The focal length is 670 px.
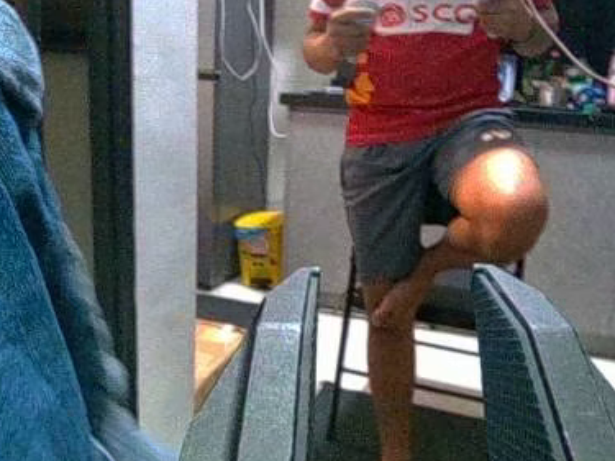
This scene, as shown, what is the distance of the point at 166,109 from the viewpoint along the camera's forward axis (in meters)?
1.104

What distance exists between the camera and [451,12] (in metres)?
1.149

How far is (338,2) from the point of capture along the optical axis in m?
1.249

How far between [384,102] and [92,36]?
517 millimetres

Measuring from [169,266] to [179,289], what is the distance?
5.6cm

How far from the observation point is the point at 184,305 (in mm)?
1229

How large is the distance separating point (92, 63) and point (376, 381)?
777mm

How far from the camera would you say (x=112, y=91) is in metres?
0.981

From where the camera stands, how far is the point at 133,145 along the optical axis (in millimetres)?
1036

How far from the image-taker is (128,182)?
1038 millimetres

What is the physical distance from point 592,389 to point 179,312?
3.844 ft

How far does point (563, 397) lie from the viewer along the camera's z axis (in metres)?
0.078

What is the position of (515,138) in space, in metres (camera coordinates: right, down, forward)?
(0.343, -0.151, 1.069)

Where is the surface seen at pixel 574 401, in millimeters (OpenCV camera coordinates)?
(31, 20, 77)

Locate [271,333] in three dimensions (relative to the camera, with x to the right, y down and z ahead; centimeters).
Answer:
(-0.4, 1.3, 8.8)

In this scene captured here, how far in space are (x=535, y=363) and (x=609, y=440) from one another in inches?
0.52

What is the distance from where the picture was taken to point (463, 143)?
3.567ft

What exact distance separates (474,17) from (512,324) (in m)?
1.154
